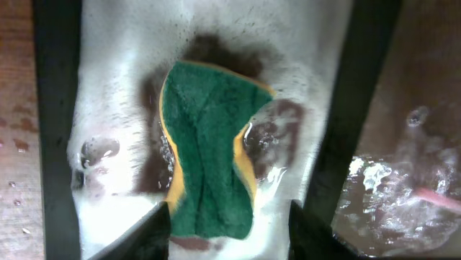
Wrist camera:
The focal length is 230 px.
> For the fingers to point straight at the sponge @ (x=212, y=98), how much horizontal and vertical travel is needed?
The move is 10 millimeters left and 29 millimeters up.
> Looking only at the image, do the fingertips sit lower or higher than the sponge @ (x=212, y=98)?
In the image, the fingertips appear lower than the sponge @ (x=212, y=98).
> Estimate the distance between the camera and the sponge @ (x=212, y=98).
It's roughly 135 millimeters from the lens.
